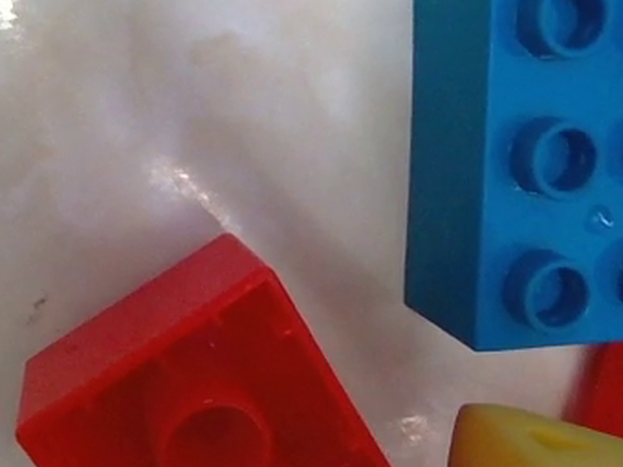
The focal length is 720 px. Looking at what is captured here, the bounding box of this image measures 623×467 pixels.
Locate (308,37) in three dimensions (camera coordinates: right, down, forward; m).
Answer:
(0.000, -0.026, 0.096)

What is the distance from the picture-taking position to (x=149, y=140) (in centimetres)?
9.2

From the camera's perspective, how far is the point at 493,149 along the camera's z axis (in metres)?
0.088

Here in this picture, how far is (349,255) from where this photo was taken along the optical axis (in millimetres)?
105

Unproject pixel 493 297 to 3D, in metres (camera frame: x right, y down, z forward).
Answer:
(0.021, 0.007, 0.092)

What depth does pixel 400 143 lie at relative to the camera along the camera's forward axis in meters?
0.104

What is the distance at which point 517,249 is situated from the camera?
92 mm

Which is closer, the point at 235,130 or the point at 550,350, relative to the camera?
the point at 235,130

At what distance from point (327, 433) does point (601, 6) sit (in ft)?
0.189

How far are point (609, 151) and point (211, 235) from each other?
5.0 centimetres

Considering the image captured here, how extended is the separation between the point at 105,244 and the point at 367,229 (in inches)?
1.45

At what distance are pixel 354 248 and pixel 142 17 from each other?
0.044m

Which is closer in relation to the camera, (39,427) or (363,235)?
(39,427)

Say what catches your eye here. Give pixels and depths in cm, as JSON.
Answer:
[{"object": "red plastic brick", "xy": [207, 436], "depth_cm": 8.0}, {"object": "blue six-stud brick", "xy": [565, 152], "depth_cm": 9.0}]

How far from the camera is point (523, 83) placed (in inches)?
3.44

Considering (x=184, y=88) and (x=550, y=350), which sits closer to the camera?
(x=184, y=88)

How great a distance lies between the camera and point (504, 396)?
0.119 metres

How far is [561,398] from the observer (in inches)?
4.83
